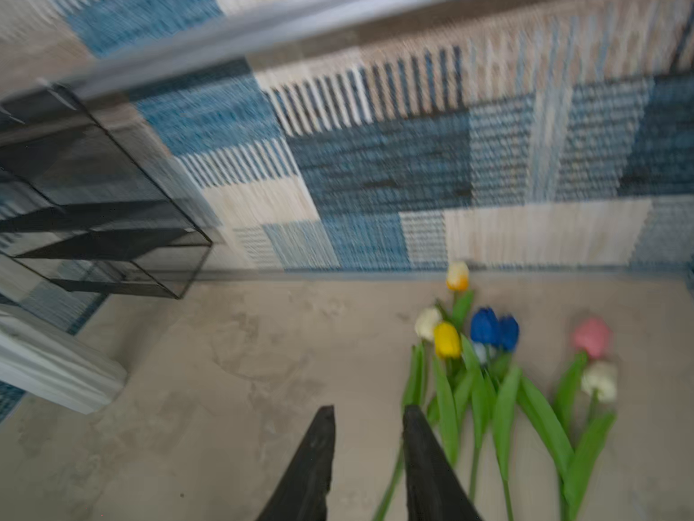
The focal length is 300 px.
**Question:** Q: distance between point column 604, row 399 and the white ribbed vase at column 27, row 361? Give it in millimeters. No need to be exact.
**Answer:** 745 millimeters

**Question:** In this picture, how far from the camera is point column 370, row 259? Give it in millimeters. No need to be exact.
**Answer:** 572 millimeters

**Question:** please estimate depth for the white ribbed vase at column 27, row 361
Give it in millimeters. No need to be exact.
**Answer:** 464 millimeters

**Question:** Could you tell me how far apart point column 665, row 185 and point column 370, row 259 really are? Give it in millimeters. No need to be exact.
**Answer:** 420 millimeters

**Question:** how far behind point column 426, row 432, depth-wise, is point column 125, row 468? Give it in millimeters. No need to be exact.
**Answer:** 396 millimeters

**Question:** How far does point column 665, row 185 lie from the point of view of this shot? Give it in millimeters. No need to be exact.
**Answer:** 331 millimeters

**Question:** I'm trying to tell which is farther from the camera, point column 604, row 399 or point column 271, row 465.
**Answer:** Point column 271, row 465

